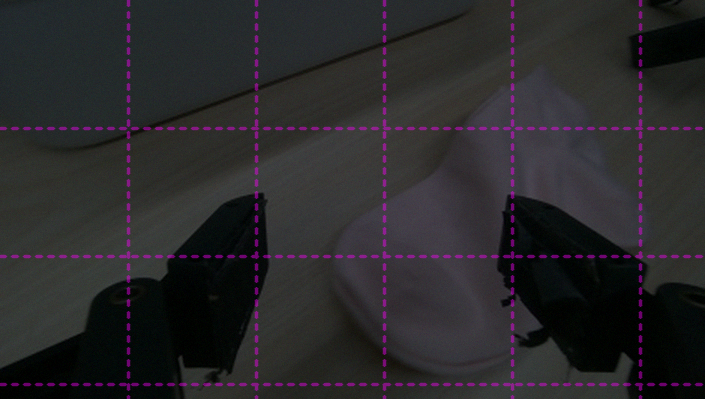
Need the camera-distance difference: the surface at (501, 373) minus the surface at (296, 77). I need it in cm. -7
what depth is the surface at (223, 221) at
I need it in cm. 8
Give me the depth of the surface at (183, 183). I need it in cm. 17
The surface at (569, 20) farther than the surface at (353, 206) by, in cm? 10
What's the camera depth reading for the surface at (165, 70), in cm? 16
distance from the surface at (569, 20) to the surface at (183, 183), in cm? 30
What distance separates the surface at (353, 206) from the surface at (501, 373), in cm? 10
